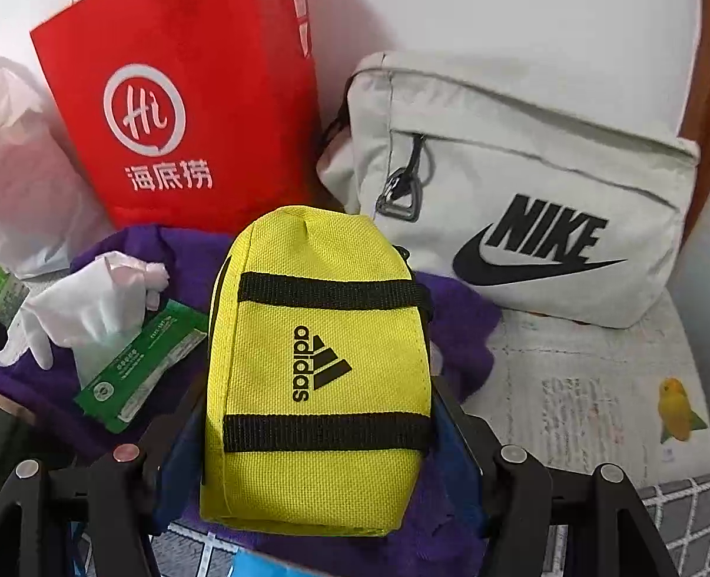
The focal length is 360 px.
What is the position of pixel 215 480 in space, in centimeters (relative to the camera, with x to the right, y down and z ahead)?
(-3.7, 5.3, 8.4)

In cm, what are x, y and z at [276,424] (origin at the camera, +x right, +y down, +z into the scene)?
(-2.1, 3.7, 9.2)

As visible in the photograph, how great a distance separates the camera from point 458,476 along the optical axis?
0.081 metres

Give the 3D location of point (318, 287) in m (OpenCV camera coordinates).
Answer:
(-0.012, 0.000, 0.118)

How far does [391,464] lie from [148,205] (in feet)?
1.082

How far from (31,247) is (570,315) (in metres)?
0.541

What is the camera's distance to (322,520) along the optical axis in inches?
3.28

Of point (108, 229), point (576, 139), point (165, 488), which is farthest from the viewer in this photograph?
point (108, 229)

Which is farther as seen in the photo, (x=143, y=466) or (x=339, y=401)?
(x=339, y=401)

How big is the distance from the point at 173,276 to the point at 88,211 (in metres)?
0.153

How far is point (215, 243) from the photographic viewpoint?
0.992 ft

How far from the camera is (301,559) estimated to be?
14.0 cm

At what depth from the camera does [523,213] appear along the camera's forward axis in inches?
9.08

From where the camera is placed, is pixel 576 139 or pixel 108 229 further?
pixel 108 229

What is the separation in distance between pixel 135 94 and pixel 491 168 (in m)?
0.274

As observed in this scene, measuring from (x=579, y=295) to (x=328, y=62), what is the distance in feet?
1.030

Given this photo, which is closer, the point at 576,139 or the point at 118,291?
the point at 576,139

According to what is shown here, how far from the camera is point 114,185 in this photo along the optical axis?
0.294 meters

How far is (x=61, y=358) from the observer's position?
232 millimetres

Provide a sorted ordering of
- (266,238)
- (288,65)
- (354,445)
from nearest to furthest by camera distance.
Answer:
(354,445)
(266,238)
(288,65)

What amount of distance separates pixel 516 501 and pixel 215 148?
0.933ft

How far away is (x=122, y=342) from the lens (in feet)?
0.807

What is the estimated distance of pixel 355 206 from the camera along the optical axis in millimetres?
299
